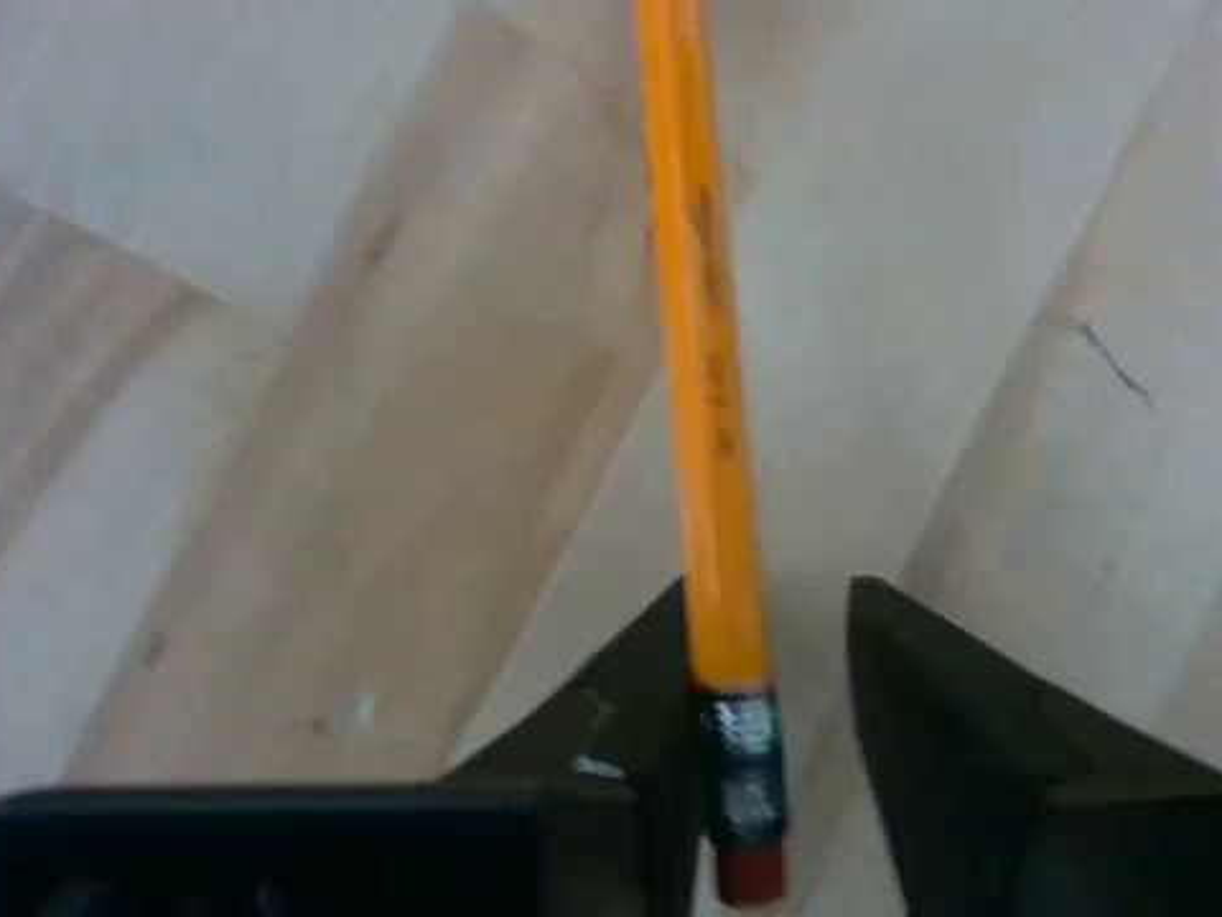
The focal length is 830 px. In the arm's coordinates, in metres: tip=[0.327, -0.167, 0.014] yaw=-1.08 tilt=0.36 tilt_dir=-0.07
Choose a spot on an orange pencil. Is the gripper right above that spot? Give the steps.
Orange pencil: pixel (731, 666)
Spot straight below the gripper: (770, 600)
Error right in the picture ≈ -0.014 m
Error up in the picture ≈ 0.002 m
Picture right, in the arm's axes = (cos(yaw), sin(yaw)) = (cos(-1.08), sin(-1.08)) = (0.471, -0.882)
Picture up, in the arm's axes = (-sin(yaw), cos(yaw)) = (0.882, 0.471)
Move = error right × picture right + error up × picture up = -0.014 × (0.471, -0.882) + 0.002 × (0.882, 0.471) = (-0.005, 0.013) m
Goal = tip + move = (0.327, -0.167) + (-0.005, 0.013) = (0.322, -0.154) m
Length of the move = √((-0.005)² + 0.013²) = 0.014 m
Lined up (within 0.02 m)? 0.014 < 0.02, so yes
